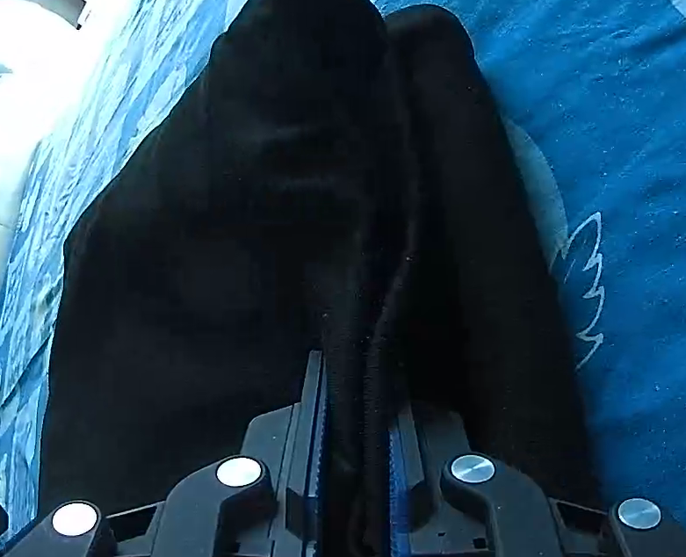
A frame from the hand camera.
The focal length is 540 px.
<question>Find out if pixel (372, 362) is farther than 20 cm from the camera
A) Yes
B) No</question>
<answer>B</answer>
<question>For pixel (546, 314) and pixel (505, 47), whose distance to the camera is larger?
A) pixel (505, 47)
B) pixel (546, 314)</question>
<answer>A</answer>
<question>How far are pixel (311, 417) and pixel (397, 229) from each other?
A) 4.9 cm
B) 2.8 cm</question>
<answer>A</answer>
